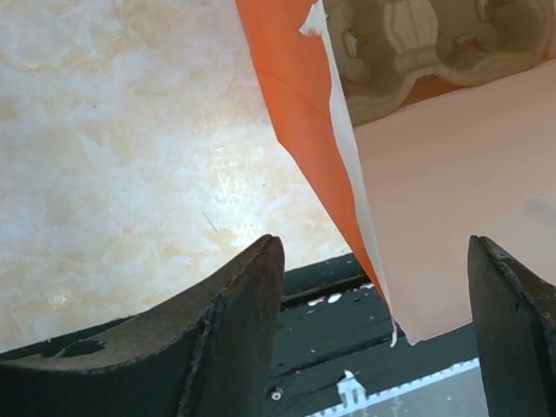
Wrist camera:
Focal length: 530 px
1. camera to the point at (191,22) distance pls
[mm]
365 millimeters
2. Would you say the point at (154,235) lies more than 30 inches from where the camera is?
nope
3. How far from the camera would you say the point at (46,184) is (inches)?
15.4 inches
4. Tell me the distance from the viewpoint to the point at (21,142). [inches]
14.9 inches
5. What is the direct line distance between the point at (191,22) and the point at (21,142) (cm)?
13.8 centimeters
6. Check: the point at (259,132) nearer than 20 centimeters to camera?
nope
